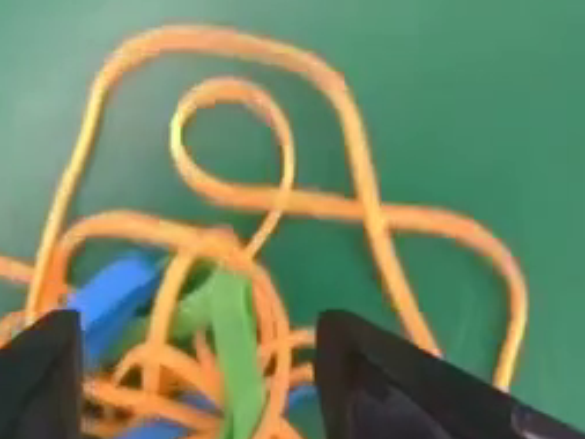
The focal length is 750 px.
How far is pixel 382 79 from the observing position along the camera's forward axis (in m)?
0.155

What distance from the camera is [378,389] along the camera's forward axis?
0.086m

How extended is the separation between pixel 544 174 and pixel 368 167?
35mm

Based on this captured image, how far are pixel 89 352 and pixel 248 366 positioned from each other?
1.17 inches

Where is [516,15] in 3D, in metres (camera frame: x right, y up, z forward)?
(0.042, 0.040, 0.158)

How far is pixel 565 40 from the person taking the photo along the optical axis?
0.159 meters

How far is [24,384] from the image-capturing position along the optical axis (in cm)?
7.5

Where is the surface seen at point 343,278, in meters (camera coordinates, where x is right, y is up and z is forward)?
(0.009, -0.012, 0.154)

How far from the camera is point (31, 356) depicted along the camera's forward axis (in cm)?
8.3

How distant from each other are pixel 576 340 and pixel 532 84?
51 mm

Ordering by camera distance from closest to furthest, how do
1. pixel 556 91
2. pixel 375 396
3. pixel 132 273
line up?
pixel 375 396
pixel 132 273
pixel 556 91

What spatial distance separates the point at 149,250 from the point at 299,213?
0.030m

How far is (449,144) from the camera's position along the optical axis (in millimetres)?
157

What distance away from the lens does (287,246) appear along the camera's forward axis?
0.496ft

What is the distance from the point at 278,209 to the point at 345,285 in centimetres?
2.0

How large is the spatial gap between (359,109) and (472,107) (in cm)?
2.2

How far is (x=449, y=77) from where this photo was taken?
0.156 m

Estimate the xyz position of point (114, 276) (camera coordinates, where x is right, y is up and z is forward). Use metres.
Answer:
(-0.034, -0.011, 0.138)

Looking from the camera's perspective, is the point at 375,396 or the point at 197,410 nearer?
the point at 375,396

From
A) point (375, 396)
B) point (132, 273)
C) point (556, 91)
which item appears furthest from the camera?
point (556, 91)

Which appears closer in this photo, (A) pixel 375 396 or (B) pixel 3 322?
(A) pixel 375 396

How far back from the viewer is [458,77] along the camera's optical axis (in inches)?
6.17
